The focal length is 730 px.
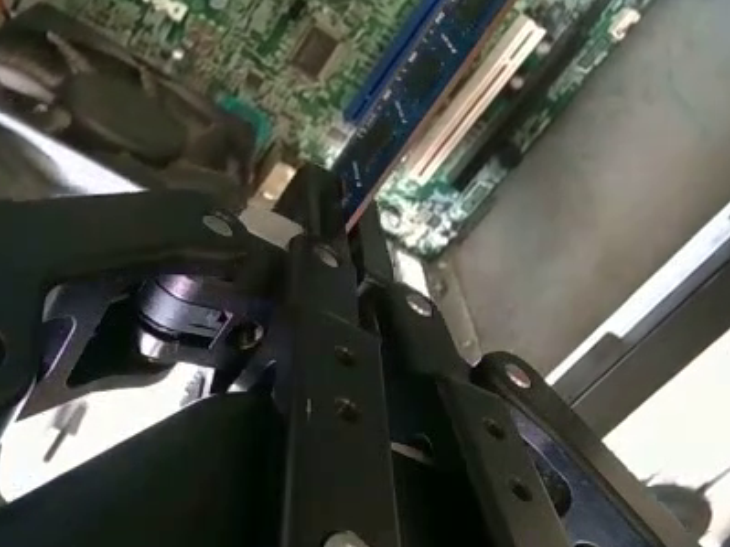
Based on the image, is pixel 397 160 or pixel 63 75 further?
pixel 63 75

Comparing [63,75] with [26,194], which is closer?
[26,194]

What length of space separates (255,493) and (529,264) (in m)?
0.26

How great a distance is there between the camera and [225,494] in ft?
0.24

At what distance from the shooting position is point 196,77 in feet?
1.05

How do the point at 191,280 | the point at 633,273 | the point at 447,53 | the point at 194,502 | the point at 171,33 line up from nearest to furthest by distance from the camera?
the point at 194,502 → the point at 191,280 → the point at 447,53 → the point at 633,273 → the point at 171,33

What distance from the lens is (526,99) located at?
0.33 metres

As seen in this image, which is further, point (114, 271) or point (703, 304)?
point (703, 304)

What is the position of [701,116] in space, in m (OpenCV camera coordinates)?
(0.121, -0.057, 0.267)

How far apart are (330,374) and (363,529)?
23 millimetres

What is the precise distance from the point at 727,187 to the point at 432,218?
0.498 feet

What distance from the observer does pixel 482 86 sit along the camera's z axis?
31.9 centimetres

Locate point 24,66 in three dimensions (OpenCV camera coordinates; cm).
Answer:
(-10.3, -6.3, 20.9)

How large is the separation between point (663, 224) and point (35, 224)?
0.23 m

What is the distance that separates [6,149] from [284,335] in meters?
0.13

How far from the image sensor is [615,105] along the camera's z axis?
0.31m

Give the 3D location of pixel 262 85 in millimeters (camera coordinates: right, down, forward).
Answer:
(-47, -86, 324)

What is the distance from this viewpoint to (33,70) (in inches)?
8.29

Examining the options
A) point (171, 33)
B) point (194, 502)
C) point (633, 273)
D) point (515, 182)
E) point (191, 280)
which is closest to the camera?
point (194, 502)

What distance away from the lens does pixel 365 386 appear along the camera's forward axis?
8.9 cm

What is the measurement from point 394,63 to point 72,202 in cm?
24.3

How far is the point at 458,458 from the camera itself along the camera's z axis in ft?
0.28

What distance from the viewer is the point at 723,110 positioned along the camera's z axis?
260 mm
